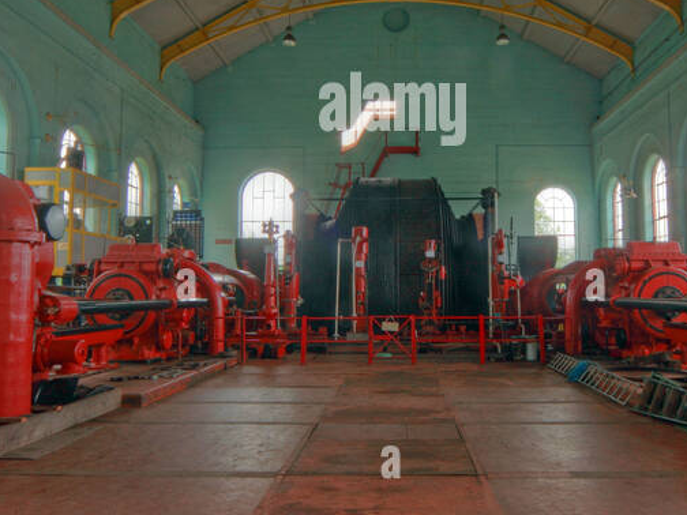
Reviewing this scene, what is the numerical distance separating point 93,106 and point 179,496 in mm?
14395

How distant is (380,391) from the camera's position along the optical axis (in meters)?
8.43

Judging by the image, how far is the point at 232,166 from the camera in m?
24.3

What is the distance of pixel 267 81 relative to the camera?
2431cm

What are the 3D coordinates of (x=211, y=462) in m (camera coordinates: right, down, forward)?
(-0.85, 1.32, 5.12)

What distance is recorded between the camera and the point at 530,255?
18.4m

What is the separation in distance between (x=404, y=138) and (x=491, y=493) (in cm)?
2044

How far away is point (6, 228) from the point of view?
511 cm

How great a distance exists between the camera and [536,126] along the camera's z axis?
23.5 m

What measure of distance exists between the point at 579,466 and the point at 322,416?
8.62ft

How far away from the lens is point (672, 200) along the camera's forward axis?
1712cm

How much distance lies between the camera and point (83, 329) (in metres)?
7.25

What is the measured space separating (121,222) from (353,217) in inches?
228

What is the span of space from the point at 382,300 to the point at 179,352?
469 cm

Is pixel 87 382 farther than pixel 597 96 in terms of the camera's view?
No

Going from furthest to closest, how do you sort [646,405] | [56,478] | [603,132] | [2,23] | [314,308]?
[603,132] → [314,308] → [2,23] → [646,405] → [56,478]

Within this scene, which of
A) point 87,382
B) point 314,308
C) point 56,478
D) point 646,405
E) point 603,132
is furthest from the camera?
point 603,132

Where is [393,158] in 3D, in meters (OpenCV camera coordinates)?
(1.67, -3.29, 23.97)

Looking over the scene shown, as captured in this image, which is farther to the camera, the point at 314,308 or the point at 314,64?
the point at 314,64

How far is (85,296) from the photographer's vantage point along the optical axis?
33.6ft

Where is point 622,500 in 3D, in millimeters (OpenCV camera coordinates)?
(1514, 1295, 4071)

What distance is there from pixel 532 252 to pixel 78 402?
13.9m

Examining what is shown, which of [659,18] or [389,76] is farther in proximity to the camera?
[389,76]
